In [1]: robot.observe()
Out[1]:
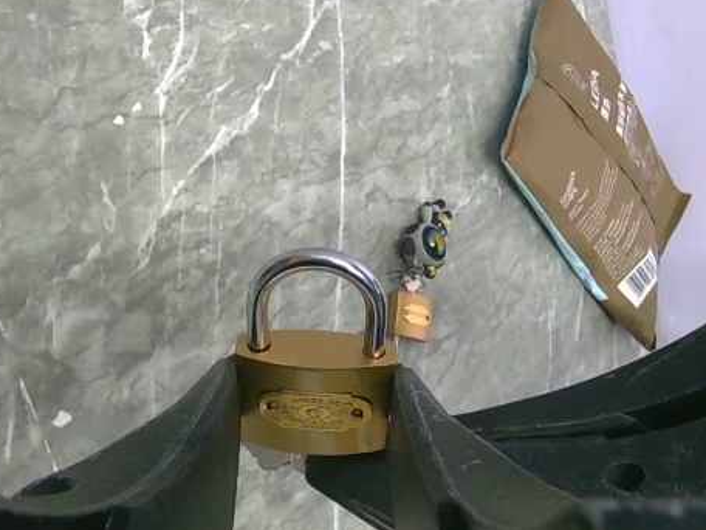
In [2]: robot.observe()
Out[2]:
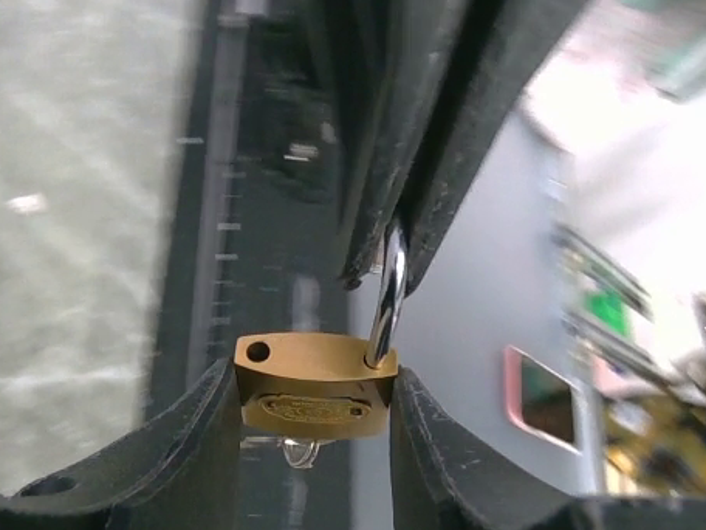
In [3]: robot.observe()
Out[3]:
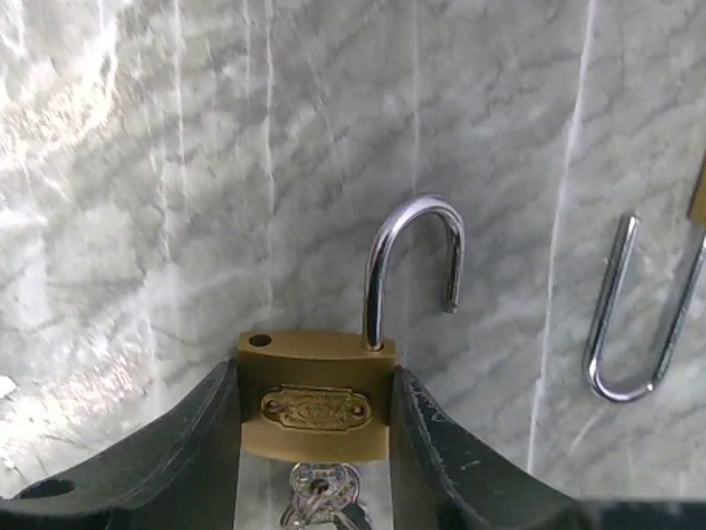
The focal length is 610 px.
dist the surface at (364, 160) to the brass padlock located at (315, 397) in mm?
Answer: 56 millimeters
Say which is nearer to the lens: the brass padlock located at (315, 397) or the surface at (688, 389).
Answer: the brass padlock located at (315, 397)
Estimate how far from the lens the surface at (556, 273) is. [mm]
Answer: 161 millimeters
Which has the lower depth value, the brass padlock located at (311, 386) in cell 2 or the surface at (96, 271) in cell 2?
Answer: the brass padlock located at (311, 386) in cell 2
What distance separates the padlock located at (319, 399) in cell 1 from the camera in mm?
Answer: 138 millimeters
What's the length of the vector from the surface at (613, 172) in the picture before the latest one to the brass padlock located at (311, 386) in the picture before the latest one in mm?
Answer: 1285 millimeters
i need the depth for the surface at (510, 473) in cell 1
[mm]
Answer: 82 millimeters
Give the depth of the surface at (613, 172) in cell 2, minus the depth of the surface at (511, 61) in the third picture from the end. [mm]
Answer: 803 millimeters
